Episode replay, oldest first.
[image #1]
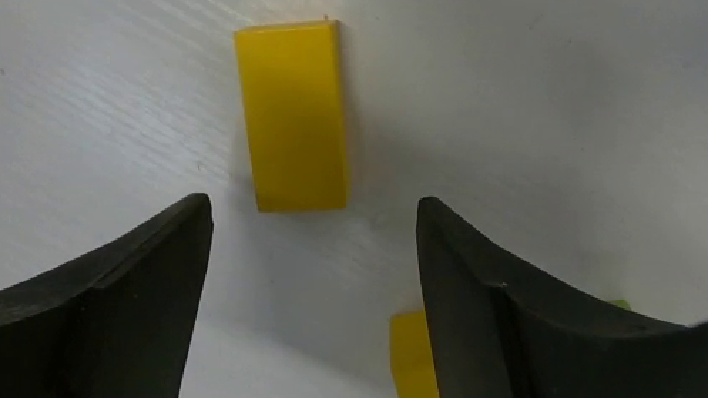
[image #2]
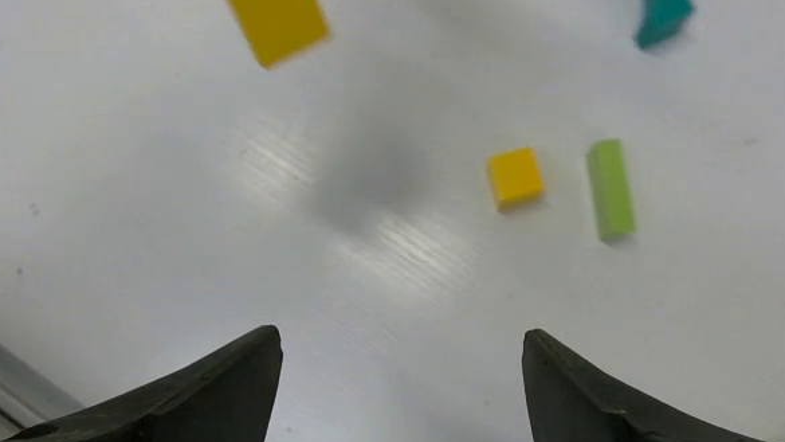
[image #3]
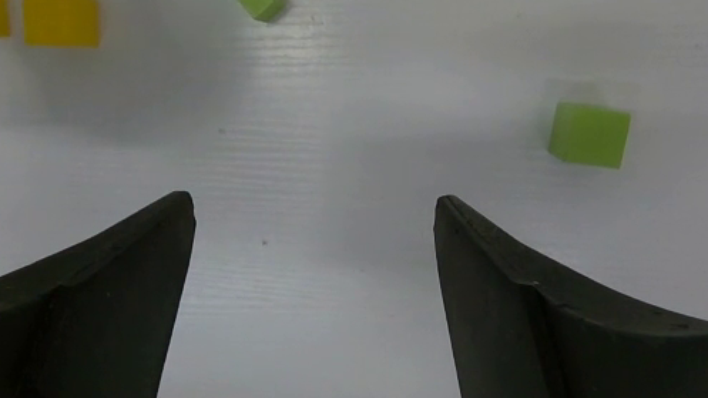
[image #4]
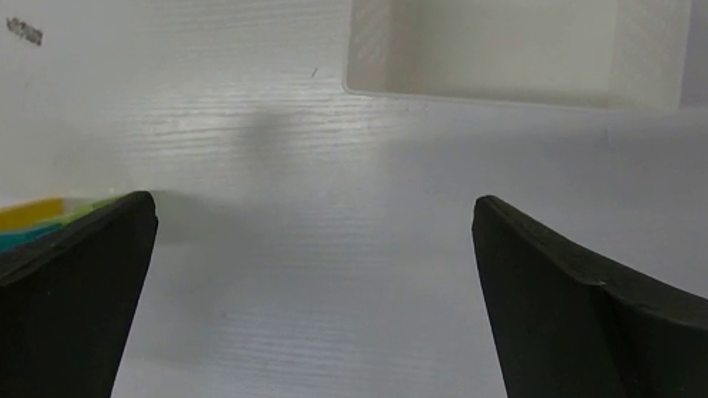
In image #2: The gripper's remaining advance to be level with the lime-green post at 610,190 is 0.13 m.
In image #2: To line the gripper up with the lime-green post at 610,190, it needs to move 0.11 m right.
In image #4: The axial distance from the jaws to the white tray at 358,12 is 0.17 m.
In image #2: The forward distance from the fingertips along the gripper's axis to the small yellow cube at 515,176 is 0.14 m.
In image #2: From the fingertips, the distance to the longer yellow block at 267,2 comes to 0.11 m.
